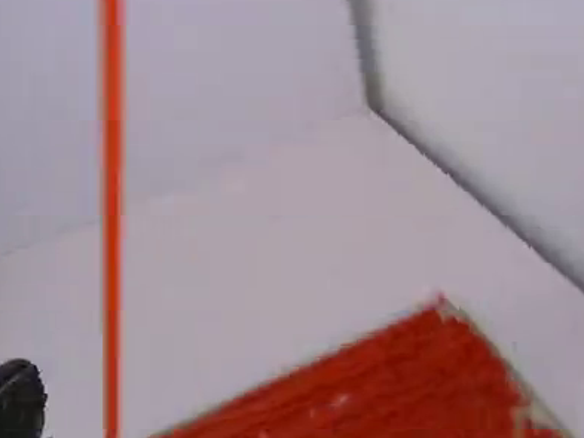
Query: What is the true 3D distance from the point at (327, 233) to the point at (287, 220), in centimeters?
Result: 6
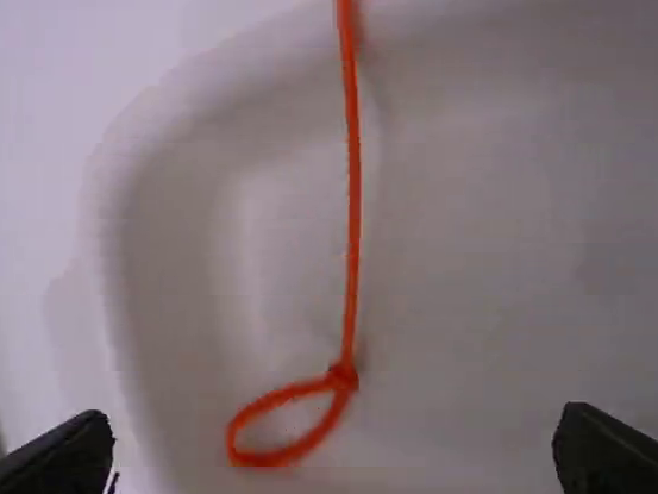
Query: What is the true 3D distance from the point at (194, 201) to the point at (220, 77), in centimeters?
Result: 4
